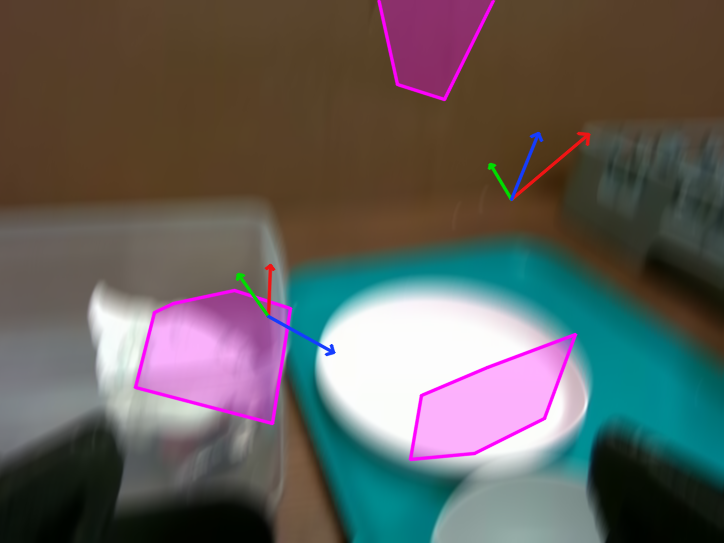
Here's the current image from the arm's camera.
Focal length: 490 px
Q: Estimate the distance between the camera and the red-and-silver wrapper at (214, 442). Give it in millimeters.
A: 226 millimetres
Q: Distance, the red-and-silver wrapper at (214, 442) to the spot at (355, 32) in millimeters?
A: 470 millimetres
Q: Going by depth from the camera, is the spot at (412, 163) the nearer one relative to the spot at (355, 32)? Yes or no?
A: no
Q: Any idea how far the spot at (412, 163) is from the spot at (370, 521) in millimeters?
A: 469 millimetres
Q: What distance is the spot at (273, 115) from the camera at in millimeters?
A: 560 millimetres
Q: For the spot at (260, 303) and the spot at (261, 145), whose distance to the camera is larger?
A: the spot at (261, 145)
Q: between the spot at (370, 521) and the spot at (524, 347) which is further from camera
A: the spot at (524, 347)
